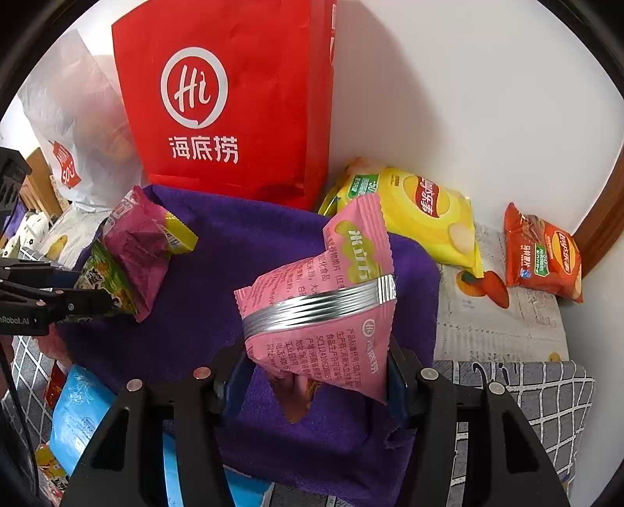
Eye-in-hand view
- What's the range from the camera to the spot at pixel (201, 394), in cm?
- around 6.1 centimeters
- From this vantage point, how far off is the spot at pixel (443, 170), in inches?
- around 10.3 inches
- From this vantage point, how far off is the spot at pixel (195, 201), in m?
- around 0.237 meters
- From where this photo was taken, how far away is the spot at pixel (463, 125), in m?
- around 0.208 meters
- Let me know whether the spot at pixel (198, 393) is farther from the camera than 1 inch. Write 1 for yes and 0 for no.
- 1
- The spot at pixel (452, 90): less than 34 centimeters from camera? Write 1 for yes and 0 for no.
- 1
